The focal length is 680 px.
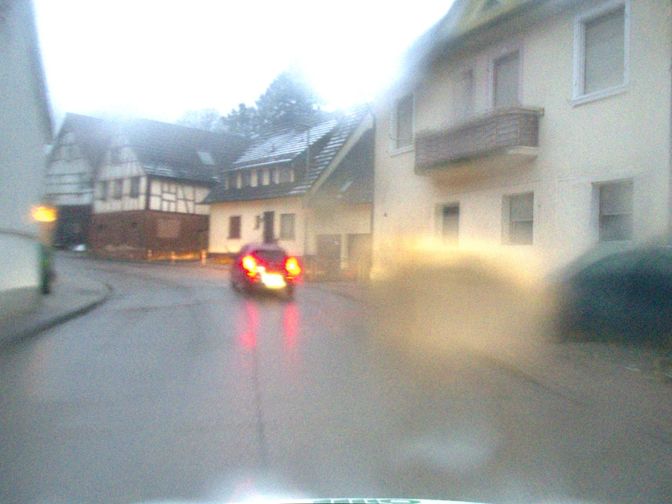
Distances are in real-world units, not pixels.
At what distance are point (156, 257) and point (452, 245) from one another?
1088 inches

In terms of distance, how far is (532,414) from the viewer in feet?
21.5

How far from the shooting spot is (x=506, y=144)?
15775 millimetres

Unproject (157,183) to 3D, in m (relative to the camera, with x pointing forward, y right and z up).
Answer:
(42.93, -11.32, 4.14)

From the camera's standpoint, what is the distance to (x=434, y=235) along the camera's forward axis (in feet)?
65.1

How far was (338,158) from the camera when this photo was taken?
3635 centimetres

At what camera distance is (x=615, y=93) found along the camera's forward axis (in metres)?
13.8

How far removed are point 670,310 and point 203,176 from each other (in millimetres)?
38870

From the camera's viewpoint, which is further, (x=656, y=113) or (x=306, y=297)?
(x=306, y=297)

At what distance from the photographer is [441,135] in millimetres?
17977

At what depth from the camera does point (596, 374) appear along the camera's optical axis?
833cm

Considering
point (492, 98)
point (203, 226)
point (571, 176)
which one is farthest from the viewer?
point (203, 226)

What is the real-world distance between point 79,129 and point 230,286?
1625 inches

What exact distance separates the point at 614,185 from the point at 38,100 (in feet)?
38.7

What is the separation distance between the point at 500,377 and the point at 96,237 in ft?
138

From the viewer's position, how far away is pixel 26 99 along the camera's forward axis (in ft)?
41.9

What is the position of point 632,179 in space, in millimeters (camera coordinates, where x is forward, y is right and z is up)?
(13346, 5821, 1366)

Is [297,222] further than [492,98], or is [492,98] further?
[297,222]

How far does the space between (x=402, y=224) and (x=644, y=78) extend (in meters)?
9.43

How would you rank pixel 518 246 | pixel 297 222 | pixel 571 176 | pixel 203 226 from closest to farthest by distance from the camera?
pixel 571 176
pixel 518 246
pixel 297 222
pixel 203 226

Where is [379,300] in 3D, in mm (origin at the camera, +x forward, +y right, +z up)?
(18647, 1193, -1264)

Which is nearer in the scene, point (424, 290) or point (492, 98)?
point (492, 98)

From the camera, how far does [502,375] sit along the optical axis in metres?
8.65
